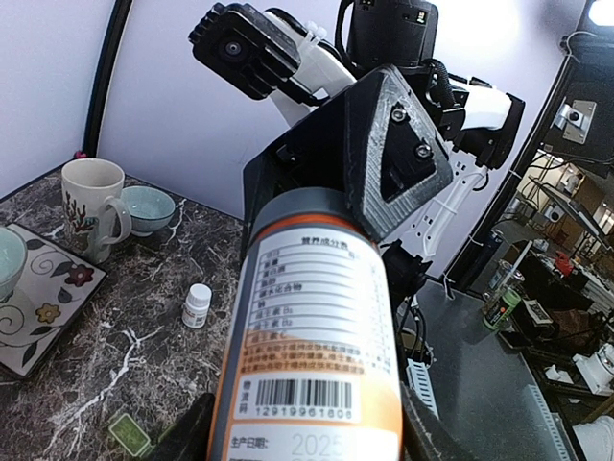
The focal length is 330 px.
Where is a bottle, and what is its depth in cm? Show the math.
Position in the image: (197, 303)
Edge pixels: (184, 303), (208, 308)
Size in pixels = √((208 − 184)² + (308 − 303)²) = 25 px
True size ≈ 3.2 cm
Distance from the camera = focal length × true size / size in pixels = 330 × 3.2 / 25 = 42.2 cm
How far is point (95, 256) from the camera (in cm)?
42.3
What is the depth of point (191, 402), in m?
0.329
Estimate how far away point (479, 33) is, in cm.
55.2
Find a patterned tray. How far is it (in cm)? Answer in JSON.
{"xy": [59, 282], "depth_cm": 36.3}
